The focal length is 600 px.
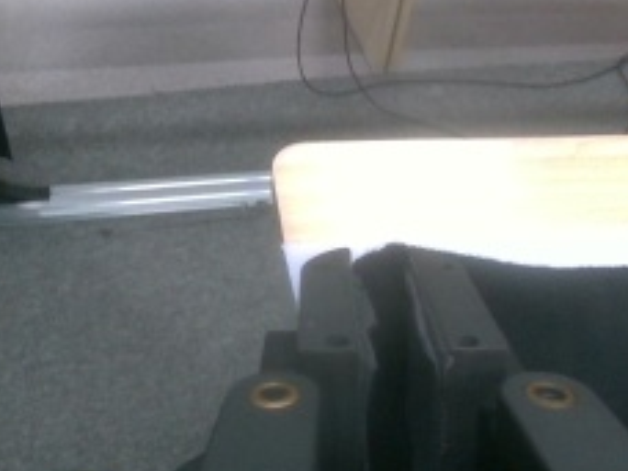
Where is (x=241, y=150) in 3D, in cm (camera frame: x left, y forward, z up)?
(16.1, 133.3, 18.7)

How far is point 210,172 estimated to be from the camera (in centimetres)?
127.6

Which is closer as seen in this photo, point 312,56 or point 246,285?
point 246,285

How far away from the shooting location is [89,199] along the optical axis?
117.0 cm

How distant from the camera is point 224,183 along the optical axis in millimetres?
1233

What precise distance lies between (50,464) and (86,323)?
240 mm

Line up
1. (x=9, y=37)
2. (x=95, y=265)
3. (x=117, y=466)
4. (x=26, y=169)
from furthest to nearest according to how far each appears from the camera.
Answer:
1. (x=9, y=37)
2. (x=26, y=169)
3. (x=95, y=265)
4. (x=117, y=466)

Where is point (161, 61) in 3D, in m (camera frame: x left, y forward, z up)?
(0.379, 1.505, 0.428)

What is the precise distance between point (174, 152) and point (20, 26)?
615mm

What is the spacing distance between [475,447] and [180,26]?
1682 millimetres

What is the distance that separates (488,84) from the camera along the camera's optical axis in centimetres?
160.4

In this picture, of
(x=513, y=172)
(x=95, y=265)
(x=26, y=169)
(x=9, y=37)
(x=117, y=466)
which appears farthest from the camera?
(x=9, y=37)

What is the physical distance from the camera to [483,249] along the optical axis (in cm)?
31.4

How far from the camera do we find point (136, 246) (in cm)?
112.5

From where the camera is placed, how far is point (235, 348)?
3.317 feet

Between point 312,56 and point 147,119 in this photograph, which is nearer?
point 147,119

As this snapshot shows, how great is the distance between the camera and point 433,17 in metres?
1.781

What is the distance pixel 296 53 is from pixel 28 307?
0.937 meters

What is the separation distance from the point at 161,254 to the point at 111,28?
767 millimetres

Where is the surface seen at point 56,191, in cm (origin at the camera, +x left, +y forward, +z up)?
(50.0, 117.0, 8.5)

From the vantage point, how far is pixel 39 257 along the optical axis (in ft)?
3.562

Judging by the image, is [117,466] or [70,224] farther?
[70,224]

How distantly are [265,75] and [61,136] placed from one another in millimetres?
507
